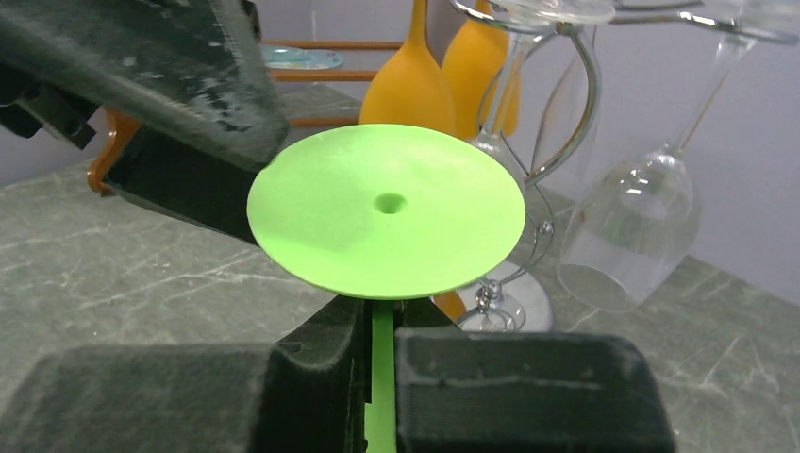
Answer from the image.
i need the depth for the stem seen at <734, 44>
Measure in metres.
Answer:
0.177 m
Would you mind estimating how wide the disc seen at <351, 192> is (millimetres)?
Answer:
73 mm
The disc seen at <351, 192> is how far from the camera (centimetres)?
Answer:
11.5 cm
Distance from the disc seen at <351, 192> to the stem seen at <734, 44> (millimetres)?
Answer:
184 mm
